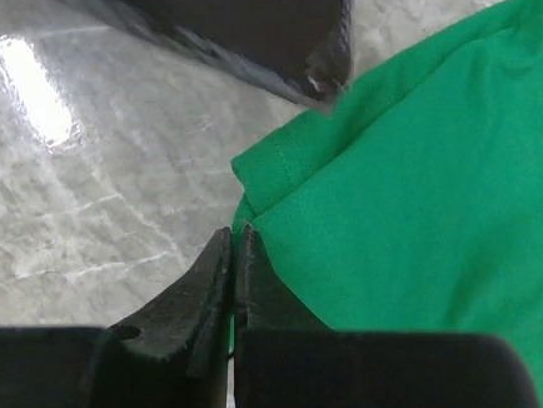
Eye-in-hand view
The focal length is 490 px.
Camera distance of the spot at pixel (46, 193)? roughly 21.2 centimetres
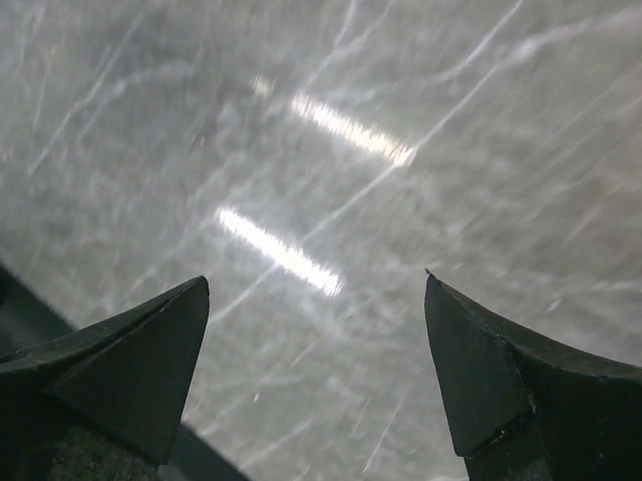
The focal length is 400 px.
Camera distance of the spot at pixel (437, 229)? roughly 30.6 centimetres
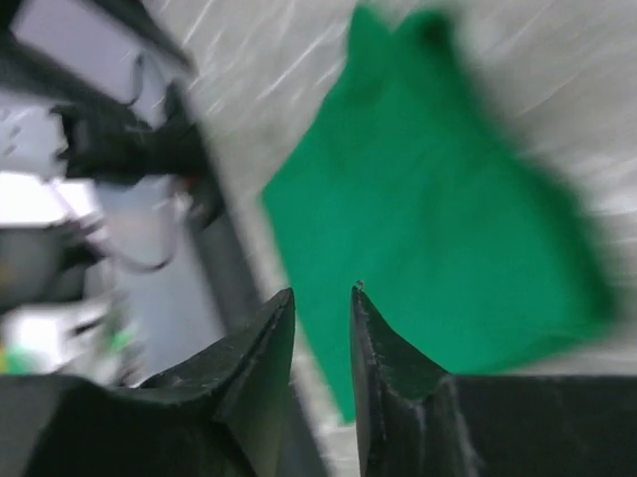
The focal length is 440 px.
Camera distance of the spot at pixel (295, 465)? roughly 42.5 centimetres
